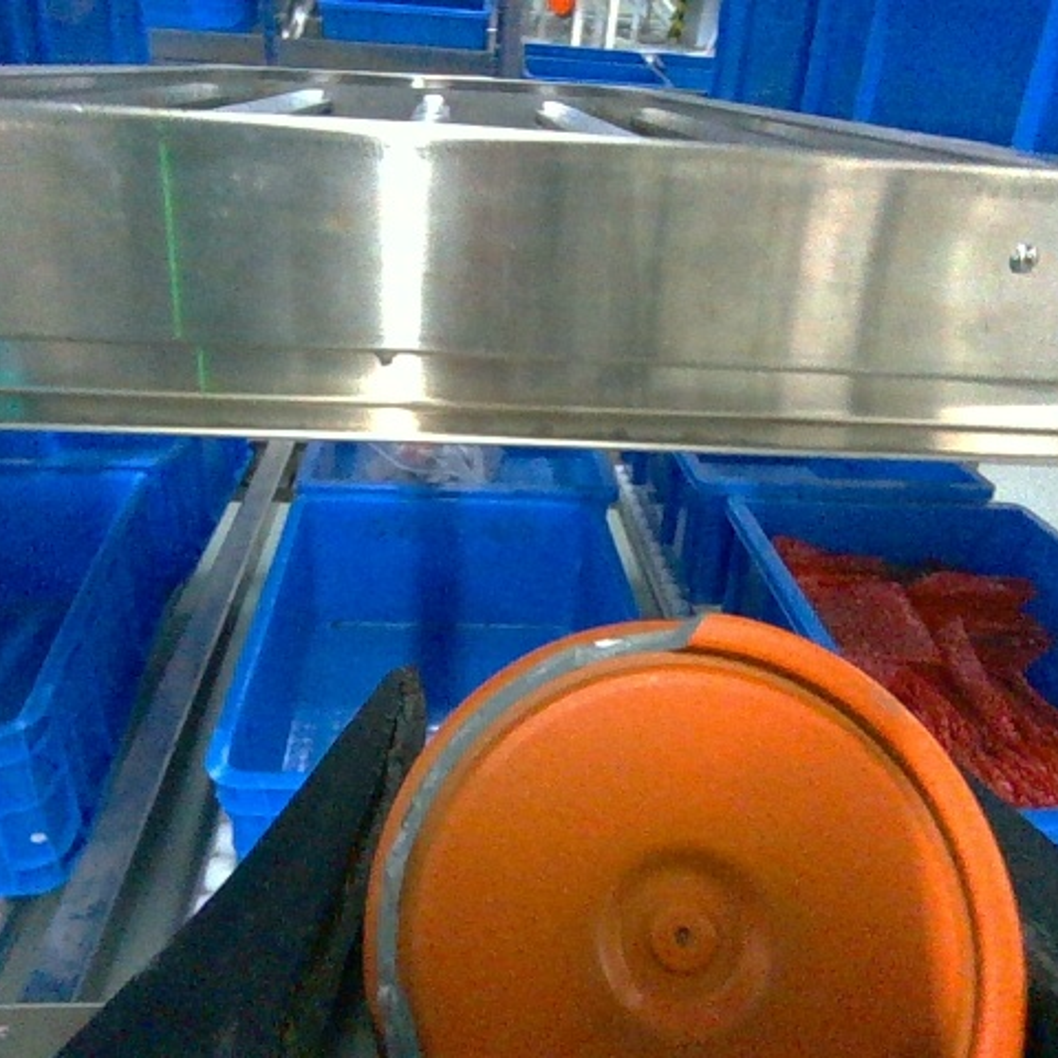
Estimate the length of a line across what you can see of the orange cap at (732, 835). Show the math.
Real size ~ 4.4 cm
Endpoints: (380, 835), (992, 835)
Size in pixels = 992 - 380 = 612 px
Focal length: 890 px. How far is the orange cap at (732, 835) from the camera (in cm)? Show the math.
Distance from the camera = focal length * real size / size in pixels = 890 * 4.4 / 612 = 6.4 cm
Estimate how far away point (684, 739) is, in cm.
6.2
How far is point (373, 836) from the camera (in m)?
0.068
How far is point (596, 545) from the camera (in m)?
0.911
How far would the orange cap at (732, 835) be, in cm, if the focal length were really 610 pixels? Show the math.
Distance from the camera = focal length * real size / size in pixels = 610 * 4.4 / 612 = 4.4 cm
